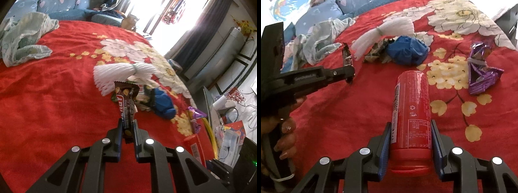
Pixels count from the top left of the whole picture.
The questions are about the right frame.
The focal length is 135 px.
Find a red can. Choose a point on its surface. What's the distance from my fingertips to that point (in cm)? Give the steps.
Where the fingertips would meet: at (410, 131), depth ≈ 12.9 cm
Red can: at (412, 117), depth ≈ 10.0 cm
Ahead = object depth - fingertip depth = 10.0 - 12.9 = -2.9 cm
Right of the fingertips ≈ 0.2 cm
Down from the fingertips ≈ -2.0 cm
Distance = √(ahead² + right² + down²) = √((-2.9)² + 0.2² + (-2.0)²) = 3.5 cm
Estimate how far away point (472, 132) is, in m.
0.112
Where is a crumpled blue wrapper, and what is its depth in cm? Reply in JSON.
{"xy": [407, 51], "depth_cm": 18.7}
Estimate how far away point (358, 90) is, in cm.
20.2
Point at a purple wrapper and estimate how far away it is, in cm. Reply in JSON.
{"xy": [480, 68], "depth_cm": 14.0}
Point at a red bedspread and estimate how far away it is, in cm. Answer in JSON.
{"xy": [343, 112], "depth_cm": 18.1}
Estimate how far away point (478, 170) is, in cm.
6.3
